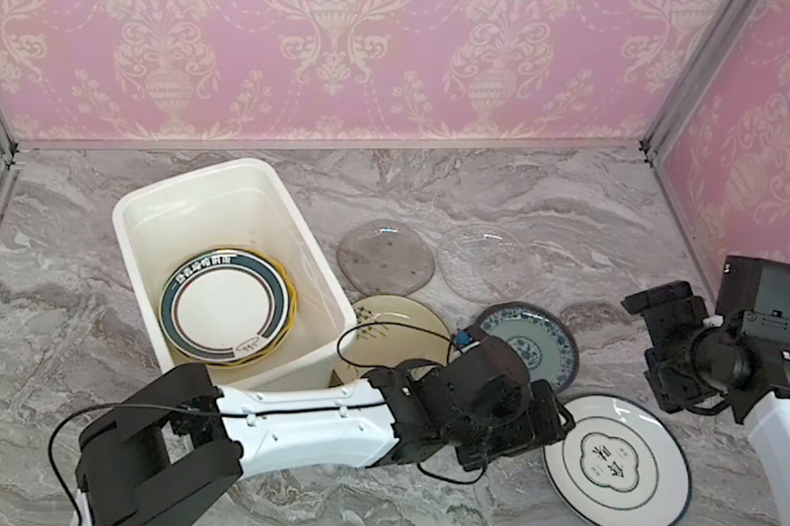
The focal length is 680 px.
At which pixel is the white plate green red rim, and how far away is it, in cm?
(223, 305), 98.3 cm
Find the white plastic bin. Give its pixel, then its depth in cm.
(236, 284), 99.8 cm
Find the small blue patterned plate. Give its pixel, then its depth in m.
(552, 349), 0.974 m
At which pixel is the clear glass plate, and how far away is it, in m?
(379, 256), 1.082 m
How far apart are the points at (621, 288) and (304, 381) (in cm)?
57.3
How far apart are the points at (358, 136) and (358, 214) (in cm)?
19.3
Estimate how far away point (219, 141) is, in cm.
127.4
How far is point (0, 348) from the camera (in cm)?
98.1
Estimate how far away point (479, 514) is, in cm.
83.8
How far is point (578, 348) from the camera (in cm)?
97.1
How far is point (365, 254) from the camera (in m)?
1.083
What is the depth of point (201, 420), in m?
0.511
